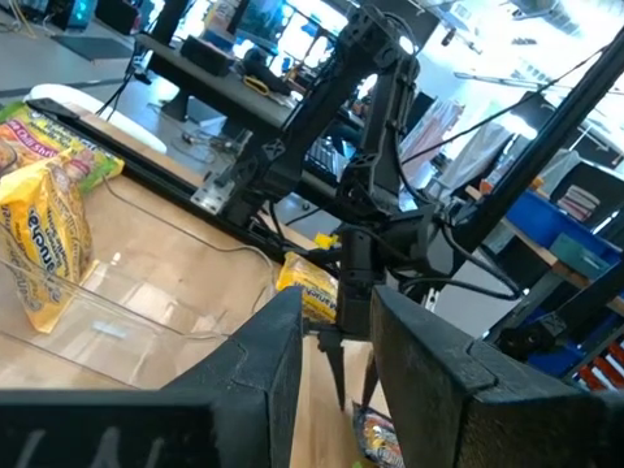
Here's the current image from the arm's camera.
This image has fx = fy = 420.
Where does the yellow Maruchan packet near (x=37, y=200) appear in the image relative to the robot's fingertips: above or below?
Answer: above
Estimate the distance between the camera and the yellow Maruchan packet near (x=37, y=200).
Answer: 35.5 cm
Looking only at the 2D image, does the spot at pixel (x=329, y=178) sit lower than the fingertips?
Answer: no
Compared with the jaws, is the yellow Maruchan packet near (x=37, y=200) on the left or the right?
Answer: left
